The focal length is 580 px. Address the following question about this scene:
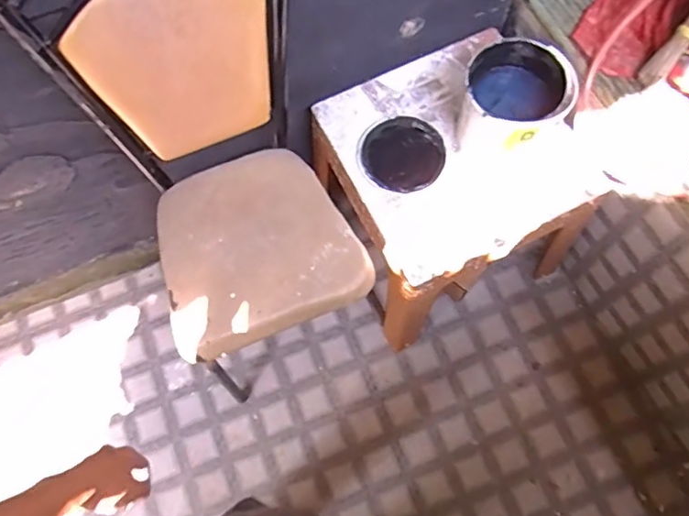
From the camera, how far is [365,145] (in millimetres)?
1179

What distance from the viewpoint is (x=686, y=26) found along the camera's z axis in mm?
1049

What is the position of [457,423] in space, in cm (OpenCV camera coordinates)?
(28.0, 41.1, 140.9)

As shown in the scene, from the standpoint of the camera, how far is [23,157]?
106.0cm

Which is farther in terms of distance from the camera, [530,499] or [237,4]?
[530,499]

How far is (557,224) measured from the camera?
1142mm

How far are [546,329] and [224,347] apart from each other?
34.52 inches

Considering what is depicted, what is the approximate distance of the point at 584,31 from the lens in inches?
45.28

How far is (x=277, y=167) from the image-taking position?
1131mm

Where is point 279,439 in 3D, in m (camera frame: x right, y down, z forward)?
(-0.159, 0.448, 1.411)

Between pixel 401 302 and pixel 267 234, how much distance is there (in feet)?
1.704

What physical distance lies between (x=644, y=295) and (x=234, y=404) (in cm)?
98.9

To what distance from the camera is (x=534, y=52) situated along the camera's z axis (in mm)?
1059

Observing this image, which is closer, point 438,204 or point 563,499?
point 438,204

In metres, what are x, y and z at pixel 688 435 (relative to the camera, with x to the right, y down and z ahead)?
(0.787, 0.407, 1.292)

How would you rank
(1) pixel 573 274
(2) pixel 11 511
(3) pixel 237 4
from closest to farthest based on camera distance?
(2) pixel 11 511, (3) pixel 237 4, (1) pixel 573 274

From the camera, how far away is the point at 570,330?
1484mm

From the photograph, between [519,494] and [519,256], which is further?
[519,256]

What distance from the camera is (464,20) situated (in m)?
1.250

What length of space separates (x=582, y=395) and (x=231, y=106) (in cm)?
107.3

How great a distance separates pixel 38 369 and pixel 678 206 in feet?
4.984

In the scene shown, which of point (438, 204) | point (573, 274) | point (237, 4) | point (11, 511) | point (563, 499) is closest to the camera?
point (11, 511)

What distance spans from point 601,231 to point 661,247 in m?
0.180
